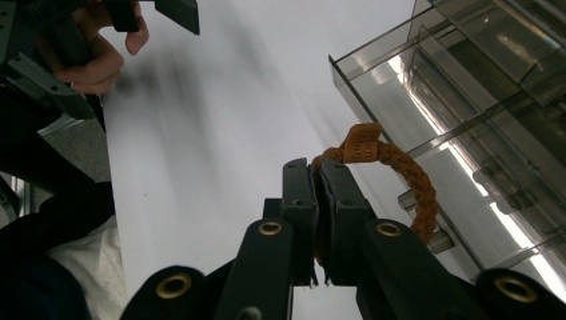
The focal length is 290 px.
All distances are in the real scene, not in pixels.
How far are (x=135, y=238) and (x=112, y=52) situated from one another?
0.161 metres

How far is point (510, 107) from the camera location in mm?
159

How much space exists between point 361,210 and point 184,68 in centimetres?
27.9

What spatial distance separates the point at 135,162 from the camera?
0.269 metres

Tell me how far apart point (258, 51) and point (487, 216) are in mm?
236

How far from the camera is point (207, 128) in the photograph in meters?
0.265

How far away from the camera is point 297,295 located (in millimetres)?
197

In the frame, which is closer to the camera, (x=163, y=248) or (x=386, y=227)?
(x=386, y=227)

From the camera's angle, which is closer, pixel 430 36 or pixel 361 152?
pixel 361 152

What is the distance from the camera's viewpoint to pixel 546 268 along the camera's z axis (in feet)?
0.564

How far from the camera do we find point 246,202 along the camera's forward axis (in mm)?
231

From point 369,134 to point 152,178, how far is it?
22.2 cm

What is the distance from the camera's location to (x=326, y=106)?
0.811 feet

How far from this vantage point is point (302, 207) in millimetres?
74

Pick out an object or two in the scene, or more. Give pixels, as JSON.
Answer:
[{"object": "orange bracelet", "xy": [407, 180]}]

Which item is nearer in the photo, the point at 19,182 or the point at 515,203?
the point at 515,203

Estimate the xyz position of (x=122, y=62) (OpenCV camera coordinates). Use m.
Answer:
(-0.142, -0.088, 0.256)

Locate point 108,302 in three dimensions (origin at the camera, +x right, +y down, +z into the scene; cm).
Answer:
(-20.1, 16.4, 33.4)
